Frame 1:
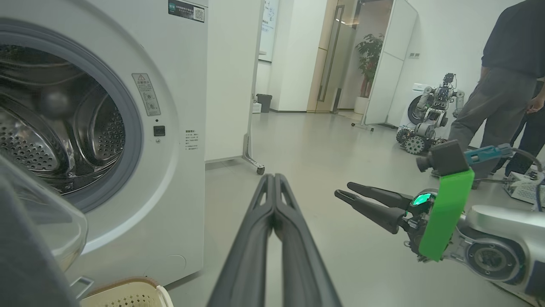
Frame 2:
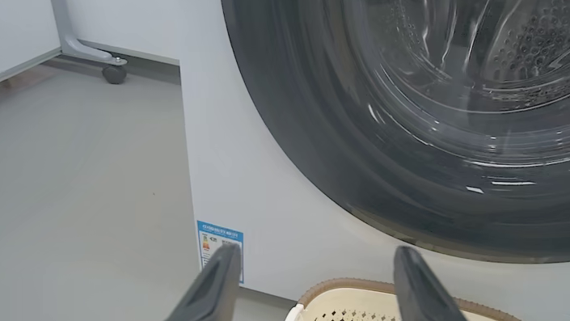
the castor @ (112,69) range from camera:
1.09m
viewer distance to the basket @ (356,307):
0.45m
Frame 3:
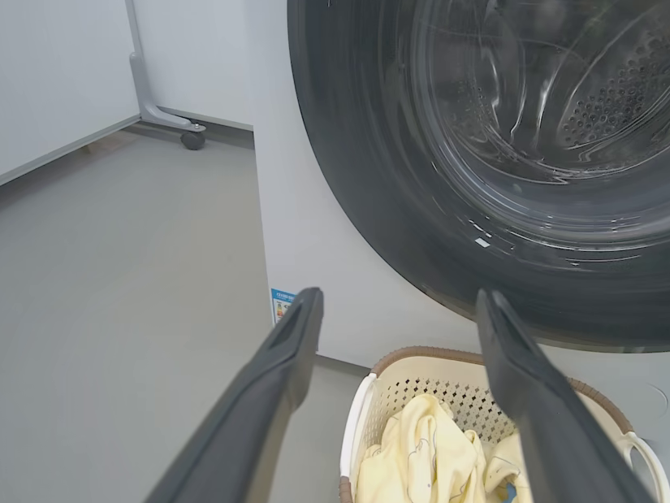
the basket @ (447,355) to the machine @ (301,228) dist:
0.22m
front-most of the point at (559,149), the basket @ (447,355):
The point at (559,149)
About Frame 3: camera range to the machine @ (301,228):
0.45m
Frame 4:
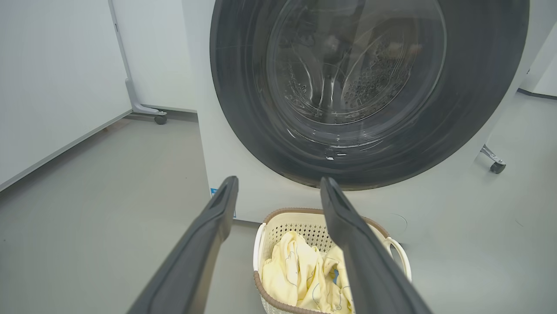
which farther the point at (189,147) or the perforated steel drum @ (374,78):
The point at (189,147)
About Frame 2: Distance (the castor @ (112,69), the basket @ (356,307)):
0.92m
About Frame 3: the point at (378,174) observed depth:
0.35m
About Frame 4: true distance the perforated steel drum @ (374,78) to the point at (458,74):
0.13m
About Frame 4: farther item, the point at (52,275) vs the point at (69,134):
The point at (69,134)
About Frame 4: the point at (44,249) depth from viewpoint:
0.52m
